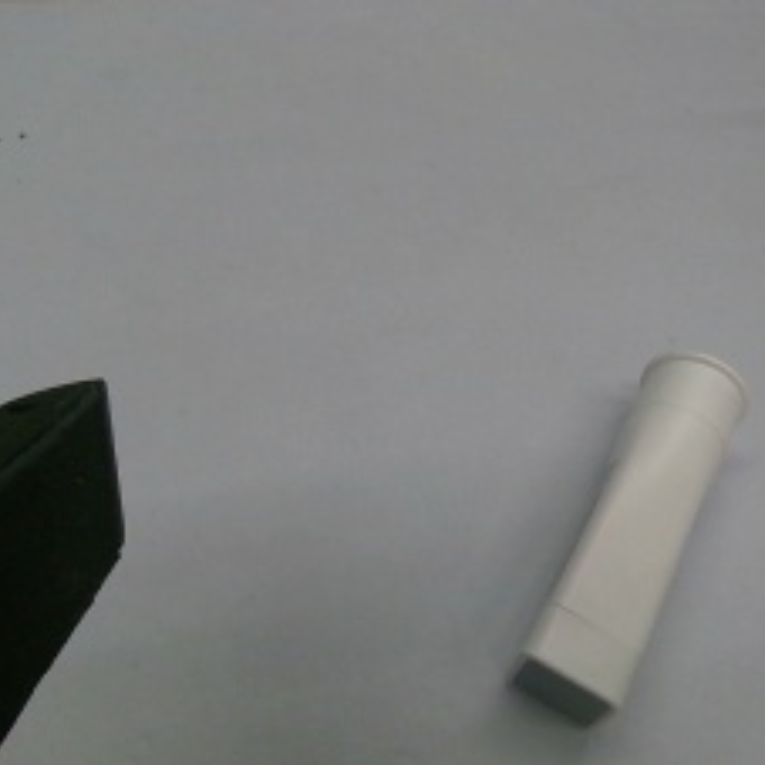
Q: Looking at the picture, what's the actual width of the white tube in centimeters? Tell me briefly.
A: About 1.9 cm.
